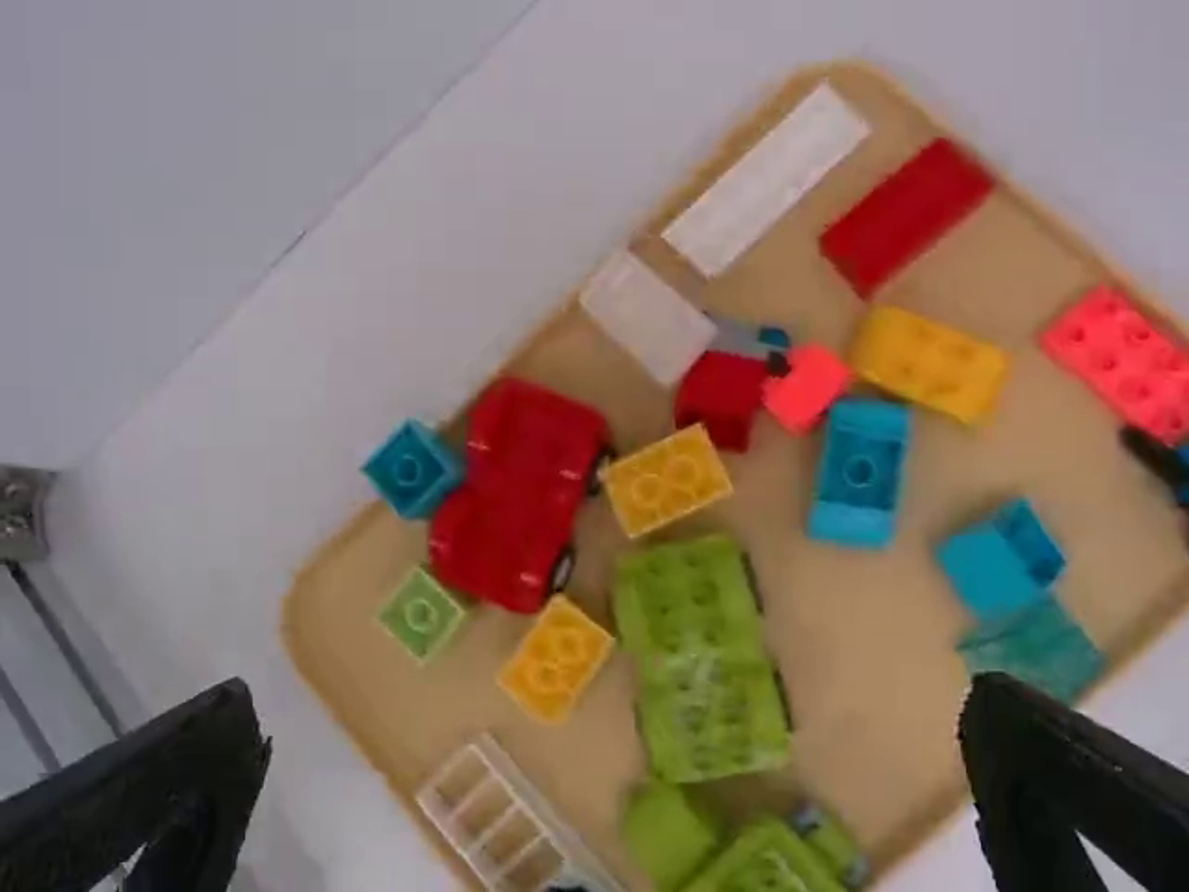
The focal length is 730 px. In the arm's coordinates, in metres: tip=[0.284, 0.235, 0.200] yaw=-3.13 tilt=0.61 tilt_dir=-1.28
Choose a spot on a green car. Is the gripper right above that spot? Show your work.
Green car: at (697, 655)
Spot straight below the gripper: (710, 600)
Gap right in the picture ~ -0.005 m
Gap up in the picture ~ -0.022 m
Picture right, in the arm's axes = (cos(yaw), sin(yaw)) = (cos(-3.13), sin(-3.13)) = (-1.000, -0.012)
Picture up, in the arm's axes = (-sin(yaw), cos(yaw)) = (0.012, -1.000)
Move = gap right * picture right + gap up * picture up = -0.005 * (-1.000, -0.012) + (-0.022) * (0.012, -1.000) = (0.005, 0.022) m
Target = tip + move = (0.284, 0.235) + (0.005, 0.022) = (0.289, 0.257) m
Length of the move = sqrt(0.005**2 + 0.022**2) = 0.023 m
Lined up (within 0.02 m)? 0.023 >= 0.02, so no
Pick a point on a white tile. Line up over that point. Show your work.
White tile: at (766, 181)
Spot straight below the gripper: (710, 600)
Gap right in the picture ~ 0.029 m
Gap up in the picture ~ 0.184 m
Picture right, in the arm's axes = (cos(yaw), sin(yaw)) = (cos(-3.13), sin(-3.13)) = (-1.000, -0.012)
Picture up, in the arm's axes = (-sin(yaw), cos(yaw)) = (0.012, -1.000)
Move = gap right * picture right + gap up * picture up = 0.029 * (-1.000, -0.012) + 0.184 * (0.012, -1.000) = (-0.027, -0.184) m
Target = tip + move = (0.284, 0.235) + (-0.027, -0.184) = (0.257, 0.051) m
Length of the move = sqrt((-0.027)**2 + (-0.184)**2) = 0.186 m
Lined up before moving (within 0.02 m)? 0.186 >= 0.02, so no
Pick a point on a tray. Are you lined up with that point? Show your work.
Tray: at (857, 643)
Spot straight below the gripper: (710, 600)
Gap right in the picture ~ 0.061 m
Gap up in the picture ~ -0.020 m
Picture right, in the arm's axes = (cos(yaw), sin(yaw)) = (cos(-3.13), sin(-3.13)) = (-1.000, -0.012)
Picture up, in the arm's axes = (-sin(yaw), cos(yaw)) = (0.012, -1.000)
Move = gap right * picture right + gap up * picture up = 0.061 * (-1.000, -0.012) + (-0.020) * (0.012, -1.000) = (-0.061, 0.019) m
Target = tip + move = (0.284, 0.235) + (-0.061, 0.019) = (0.223, 0.254) m
Length of the move = sqrt((-0.061)**2 + 0.019**2) = 0.064 m
Lined up (within 0.02 m)? 0.064 >= 0.02, so no
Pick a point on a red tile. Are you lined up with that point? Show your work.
Red tile: at (909, 216)
Spot straight below the gripper: (710, 600)
Gap right in the picture ~ 0.086 m
Gap up in the picture ~ 0.156 m
Picture right, in the arm's axes = (cos(yaw), sin(yaw)) = (cos(-3.13), sin(-3.13)) = (-1.000, -0.012)
Picture up, in the arm's axes = (-sin(yaw), cos(yaw)) = (0.012, -1.000)
Move = gap right * picture right + gap up * picture up = 0.086 * (-1.000, -0.012) + 0.156 * (0.012, -1.000) = (-0.084, -0.157) m
Target = tip + move = (0.284, 0.235) + (-0.084, -0.157) = (0.200, 0.078) m
Length of the move = sqrt((-0.084)**2 + (-0.157)**2) = 0.178 m
Lined up (within 0.02 m)? 0.178 >= 0.02, so no
